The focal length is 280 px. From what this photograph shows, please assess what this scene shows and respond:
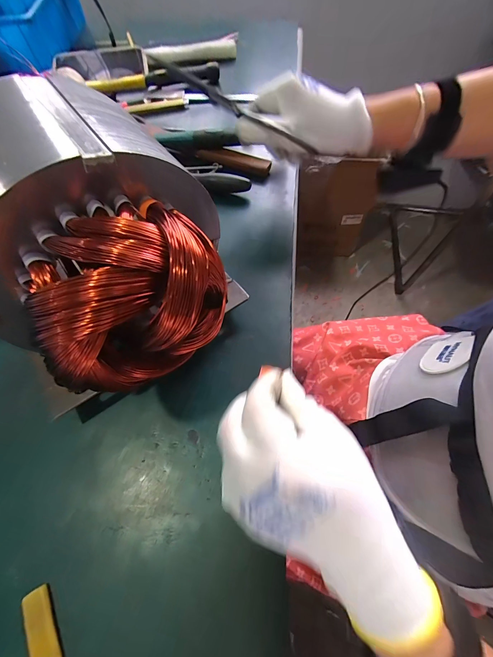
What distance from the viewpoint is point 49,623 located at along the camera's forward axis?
0.191m

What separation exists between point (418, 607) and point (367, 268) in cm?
133.1

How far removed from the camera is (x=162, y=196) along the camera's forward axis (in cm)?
16.6

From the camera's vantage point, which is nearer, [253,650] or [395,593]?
[395,593]

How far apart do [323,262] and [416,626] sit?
1288 mm

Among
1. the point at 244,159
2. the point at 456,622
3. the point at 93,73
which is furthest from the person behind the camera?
the point at 93,73

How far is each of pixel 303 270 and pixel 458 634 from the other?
118.1 cm

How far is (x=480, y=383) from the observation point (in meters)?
0.234

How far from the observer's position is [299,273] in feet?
4.083

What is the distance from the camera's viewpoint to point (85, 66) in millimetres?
539

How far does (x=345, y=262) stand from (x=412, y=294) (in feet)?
1.086

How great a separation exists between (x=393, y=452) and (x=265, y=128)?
0.361 metres

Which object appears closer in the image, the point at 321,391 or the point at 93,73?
the point at 321,391

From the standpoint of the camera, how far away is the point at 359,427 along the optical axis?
0.345 metres

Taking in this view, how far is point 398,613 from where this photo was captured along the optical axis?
14.7 cm

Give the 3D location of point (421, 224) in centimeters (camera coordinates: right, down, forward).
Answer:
(87.1, -51.5, 140.8)

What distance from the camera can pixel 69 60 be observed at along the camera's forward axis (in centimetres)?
53.5

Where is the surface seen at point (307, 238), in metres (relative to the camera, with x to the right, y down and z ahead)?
(0.284, -0.421, 1.326)

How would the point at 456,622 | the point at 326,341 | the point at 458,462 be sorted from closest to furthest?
the point at 456,622
the point at 458,462
the point at 326,341

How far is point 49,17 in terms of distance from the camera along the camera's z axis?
53.6cm

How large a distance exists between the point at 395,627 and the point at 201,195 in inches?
10.31

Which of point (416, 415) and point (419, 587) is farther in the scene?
point (416, 415)

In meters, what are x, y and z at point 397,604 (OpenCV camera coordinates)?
(0.079, 0.144, 0.148)
